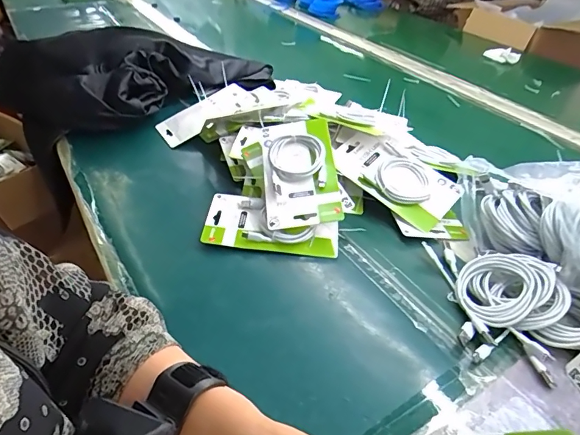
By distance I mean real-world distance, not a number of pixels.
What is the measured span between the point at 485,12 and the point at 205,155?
4.135 ft

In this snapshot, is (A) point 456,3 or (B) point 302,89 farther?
(A) point 456,3

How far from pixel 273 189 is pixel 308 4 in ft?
4.24

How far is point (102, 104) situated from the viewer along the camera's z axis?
0.78m

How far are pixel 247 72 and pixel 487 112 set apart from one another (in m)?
0.54

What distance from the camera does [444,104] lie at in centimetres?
104.1

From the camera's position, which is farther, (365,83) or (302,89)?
(365,83)

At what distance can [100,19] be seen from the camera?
5.391 feet

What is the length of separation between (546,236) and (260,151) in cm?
39.2

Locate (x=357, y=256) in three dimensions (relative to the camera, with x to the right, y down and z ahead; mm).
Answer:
(88, 50, 569)

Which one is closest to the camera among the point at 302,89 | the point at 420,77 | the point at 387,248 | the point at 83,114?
the point at 387,248

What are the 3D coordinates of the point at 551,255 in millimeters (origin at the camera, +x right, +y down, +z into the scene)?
(312, 46, 533)

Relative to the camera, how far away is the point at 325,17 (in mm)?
1621

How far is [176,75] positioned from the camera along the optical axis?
921mm

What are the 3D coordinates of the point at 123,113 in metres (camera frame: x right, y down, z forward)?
(-0.302, -0.189, 0.784)

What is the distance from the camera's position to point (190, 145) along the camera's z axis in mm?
786

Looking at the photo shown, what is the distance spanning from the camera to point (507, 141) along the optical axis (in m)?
0.97

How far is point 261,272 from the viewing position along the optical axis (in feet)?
1.79

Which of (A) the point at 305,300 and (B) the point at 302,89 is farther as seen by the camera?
(B) the point at 302,89

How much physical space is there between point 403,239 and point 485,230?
0.11m

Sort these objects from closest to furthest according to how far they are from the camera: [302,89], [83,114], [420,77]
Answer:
1. [83,114]
2. [302,89]
3. [420,77]

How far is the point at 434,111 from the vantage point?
1.07 metres
